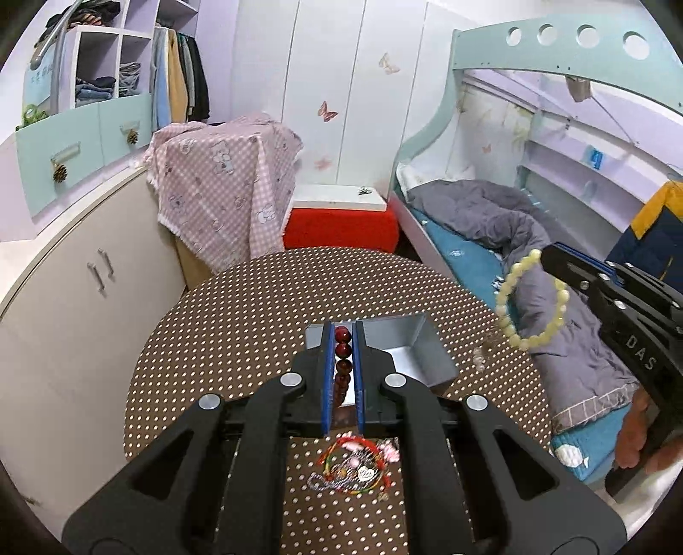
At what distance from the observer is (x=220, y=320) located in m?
0.335

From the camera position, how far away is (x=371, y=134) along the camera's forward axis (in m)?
1.556

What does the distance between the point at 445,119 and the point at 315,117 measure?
861 mm

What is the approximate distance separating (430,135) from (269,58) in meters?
1.148

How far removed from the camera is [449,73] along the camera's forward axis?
4.268 feet

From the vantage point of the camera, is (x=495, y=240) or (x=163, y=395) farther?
(x=495, y=240)

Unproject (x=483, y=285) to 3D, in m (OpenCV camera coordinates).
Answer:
(0.561, 0.086, 0.946)

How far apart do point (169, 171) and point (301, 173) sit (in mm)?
948

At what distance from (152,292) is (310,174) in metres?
1.206

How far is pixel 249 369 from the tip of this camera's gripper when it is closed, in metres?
0.209

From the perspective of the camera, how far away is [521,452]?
0.132ft

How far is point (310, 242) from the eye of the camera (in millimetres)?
1561

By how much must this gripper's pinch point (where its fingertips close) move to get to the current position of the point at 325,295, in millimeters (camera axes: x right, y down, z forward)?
(-26, 14, 273)

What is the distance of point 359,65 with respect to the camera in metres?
1.270

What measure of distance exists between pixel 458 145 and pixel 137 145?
1.917 meters

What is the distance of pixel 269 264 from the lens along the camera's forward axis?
449 mm

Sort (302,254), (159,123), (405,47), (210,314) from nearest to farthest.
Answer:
(210,314)
(302,254)
(159,123)
(405,47)

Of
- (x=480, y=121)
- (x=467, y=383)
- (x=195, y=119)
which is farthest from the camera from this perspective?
(x=480, y=121)

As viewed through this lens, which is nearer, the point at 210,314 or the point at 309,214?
the point at 210,314

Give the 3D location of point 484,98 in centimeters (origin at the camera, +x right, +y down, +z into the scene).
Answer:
(101.4, -118.2, 140.9)

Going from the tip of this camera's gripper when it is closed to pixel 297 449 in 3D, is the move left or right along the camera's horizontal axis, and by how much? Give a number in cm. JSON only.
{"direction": "left", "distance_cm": 4.5}

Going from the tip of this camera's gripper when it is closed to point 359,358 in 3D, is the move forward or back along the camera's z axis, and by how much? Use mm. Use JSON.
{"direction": "back", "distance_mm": 43}

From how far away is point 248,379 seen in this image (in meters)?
0.270

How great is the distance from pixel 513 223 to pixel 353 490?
1200 millimetres

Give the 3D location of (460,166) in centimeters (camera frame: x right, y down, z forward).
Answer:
(87.1, -72.0, 172.5)

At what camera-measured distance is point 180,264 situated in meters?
1.134

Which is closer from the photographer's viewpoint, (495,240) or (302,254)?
(302,254)
